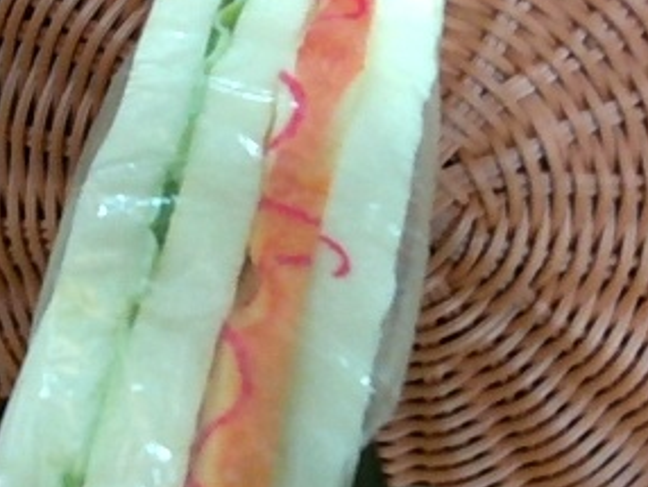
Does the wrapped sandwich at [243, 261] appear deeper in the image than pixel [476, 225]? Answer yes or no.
no
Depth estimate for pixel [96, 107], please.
~20.1cm
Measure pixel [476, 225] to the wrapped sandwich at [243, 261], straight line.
~9.2cm
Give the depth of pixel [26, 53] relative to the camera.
~19.8cm
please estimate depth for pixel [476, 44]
~19.8cm
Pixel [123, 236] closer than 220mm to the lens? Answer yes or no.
yes
